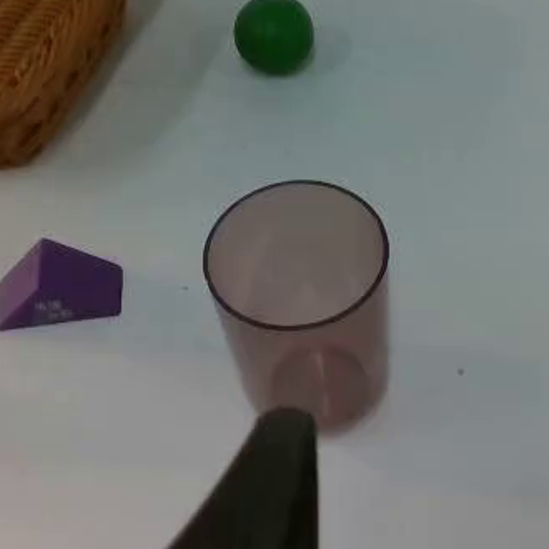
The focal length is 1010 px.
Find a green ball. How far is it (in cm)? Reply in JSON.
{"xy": [273, 34], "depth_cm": 55.4}
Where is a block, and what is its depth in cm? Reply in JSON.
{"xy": [55, 285], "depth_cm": 45.5}
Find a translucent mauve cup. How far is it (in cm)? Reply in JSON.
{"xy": [298, 301], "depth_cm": 43.6}
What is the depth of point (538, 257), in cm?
48.5
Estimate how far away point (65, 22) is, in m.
0.512
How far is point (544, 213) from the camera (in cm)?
50.3
